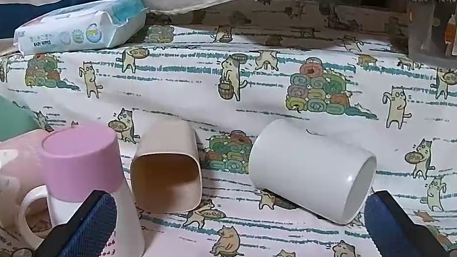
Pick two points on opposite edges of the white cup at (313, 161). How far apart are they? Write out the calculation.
True span ≈ 7.2 cm
Opposite edges: (297, 204), (323, 135)
Span in the image = √((323 − 297)² + (204 − 135)²) = 74 px
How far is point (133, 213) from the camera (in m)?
0.214
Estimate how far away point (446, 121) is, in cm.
31.5
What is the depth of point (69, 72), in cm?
37.5
